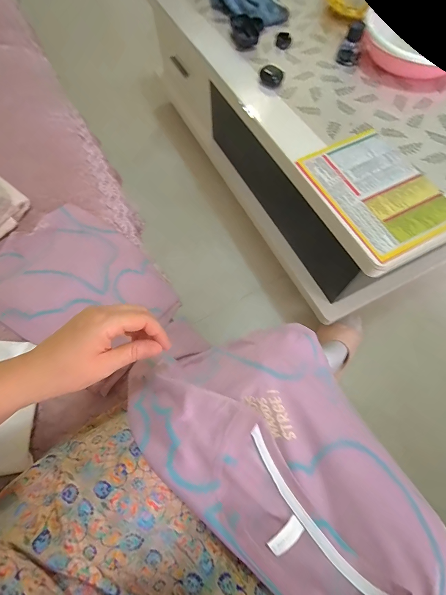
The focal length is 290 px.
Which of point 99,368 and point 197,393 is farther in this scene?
point 197,393

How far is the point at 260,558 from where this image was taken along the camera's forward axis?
0.281m

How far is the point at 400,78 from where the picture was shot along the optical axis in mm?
683

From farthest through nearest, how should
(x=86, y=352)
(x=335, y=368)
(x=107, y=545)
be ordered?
(x=335, y=368) > (x=107, y=545) > (x=86, y=352)

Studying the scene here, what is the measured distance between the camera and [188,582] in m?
0.316

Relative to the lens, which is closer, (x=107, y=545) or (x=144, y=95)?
(x=107, y=545)

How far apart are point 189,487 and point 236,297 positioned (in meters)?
0.672

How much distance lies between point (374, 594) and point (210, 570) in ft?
0.544

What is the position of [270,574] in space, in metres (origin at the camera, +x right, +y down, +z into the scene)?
(0.045, 0.262, 0.275)

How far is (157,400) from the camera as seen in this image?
0.341 m

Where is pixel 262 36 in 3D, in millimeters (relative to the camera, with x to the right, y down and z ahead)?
(99, -657, 733)

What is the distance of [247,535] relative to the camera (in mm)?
288

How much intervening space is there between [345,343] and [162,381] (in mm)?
589

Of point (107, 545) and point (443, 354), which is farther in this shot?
point (443, 354)

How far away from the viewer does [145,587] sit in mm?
310

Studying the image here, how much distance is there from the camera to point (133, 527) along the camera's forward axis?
0.303 metres

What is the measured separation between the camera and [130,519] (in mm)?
302

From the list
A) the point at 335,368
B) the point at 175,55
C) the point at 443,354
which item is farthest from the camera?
the point at 175,55

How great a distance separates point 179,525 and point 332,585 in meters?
0.156

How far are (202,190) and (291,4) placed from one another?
57.0 centimetres

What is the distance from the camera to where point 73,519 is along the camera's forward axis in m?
0.303

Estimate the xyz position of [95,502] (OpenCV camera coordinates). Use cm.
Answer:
(-13.5, 21.8, 30.9)

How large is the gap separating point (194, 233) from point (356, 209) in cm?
69.0
